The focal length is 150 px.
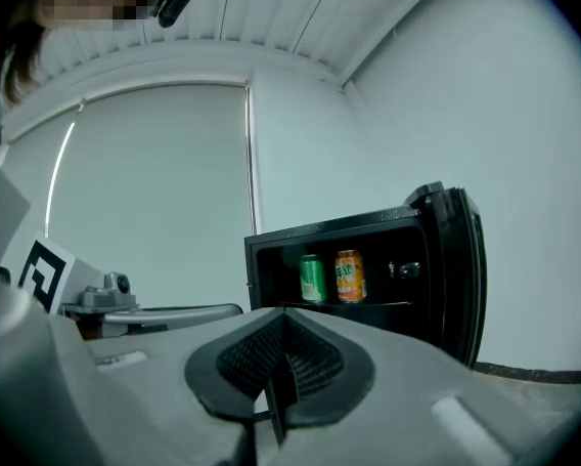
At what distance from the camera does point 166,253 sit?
2.355 feet

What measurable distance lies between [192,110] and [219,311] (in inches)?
56.65

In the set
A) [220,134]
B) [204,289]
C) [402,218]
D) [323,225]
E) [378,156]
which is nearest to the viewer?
[402,218]

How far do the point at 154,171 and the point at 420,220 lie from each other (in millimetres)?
1225

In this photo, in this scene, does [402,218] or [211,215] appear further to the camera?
[211,215]

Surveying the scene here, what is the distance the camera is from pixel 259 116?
855mm

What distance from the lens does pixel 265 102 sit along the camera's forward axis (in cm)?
89.4

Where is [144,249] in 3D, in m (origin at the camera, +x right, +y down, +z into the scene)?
(-0.819, 0.098, 0.670)

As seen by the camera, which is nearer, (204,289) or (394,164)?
(204,289)

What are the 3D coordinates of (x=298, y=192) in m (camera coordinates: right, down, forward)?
(0.044, -0.233, 0.861)

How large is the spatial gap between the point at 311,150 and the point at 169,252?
3.559 ft

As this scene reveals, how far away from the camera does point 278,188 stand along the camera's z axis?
32.16 inches

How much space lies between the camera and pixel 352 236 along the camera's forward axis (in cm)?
24.3

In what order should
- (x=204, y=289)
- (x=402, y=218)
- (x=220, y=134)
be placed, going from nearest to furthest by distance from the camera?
(x=402, y=218) < (x=204, y=289) < (x=220, y=134)

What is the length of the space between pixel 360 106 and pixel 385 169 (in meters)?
0.764

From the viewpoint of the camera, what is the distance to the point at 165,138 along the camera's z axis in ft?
2.529

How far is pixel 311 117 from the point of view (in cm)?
103.5

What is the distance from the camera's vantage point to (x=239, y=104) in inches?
40.87

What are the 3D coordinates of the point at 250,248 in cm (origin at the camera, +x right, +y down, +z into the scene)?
(-9.1, 3.5, 34.1)

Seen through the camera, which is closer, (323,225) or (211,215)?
(323,225)

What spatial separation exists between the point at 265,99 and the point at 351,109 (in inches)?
39.05

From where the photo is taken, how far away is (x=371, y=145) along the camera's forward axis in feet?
3.952

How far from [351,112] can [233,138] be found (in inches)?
48.50
